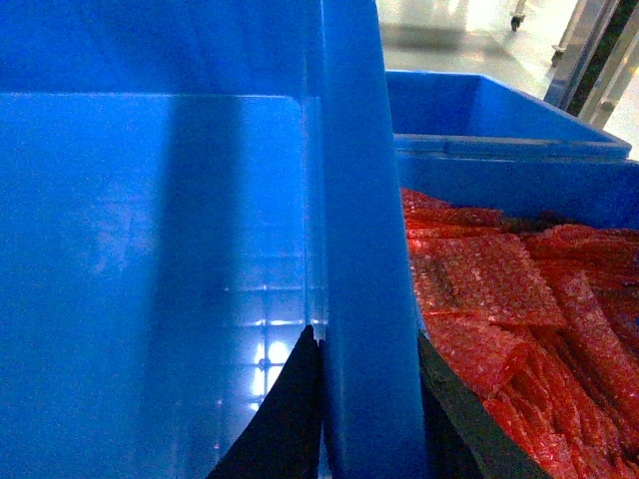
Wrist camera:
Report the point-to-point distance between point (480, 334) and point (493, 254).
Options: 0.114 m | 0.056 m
0.114 m

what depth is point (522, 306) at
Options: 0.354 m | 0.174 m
0.354 m

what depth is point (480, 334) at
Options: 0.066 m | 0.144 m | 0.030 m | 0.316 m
0.316 m

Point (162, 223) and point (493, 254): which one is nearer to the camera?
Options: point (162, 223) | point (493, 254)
point (162, 223)

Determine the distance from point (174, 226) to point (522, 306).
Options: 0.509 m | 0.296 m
0.296 m

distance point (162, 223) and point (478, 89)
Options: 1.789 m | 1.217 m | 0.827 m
0.827 m

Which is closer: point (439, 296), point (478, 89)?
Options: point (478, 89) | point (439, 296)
point (439, 296)

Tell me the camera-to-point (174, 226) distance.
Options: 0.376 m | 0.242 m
0.242 m

